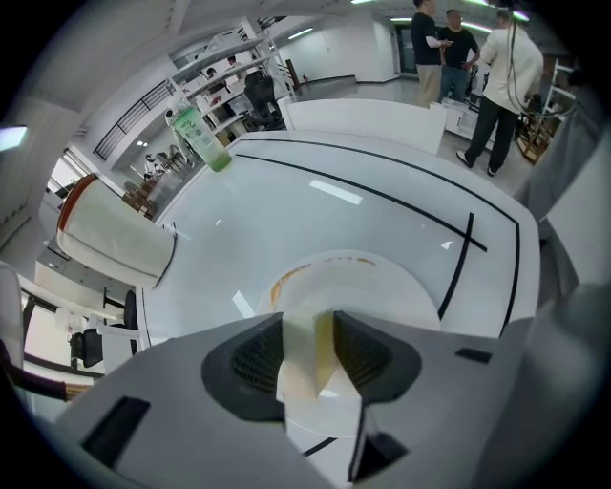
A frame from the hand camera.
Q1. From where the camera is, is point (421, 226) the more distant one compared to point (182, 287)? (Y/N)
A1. N

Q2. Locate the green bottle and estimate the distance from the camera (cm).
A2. (200, 139), 24 centimeters

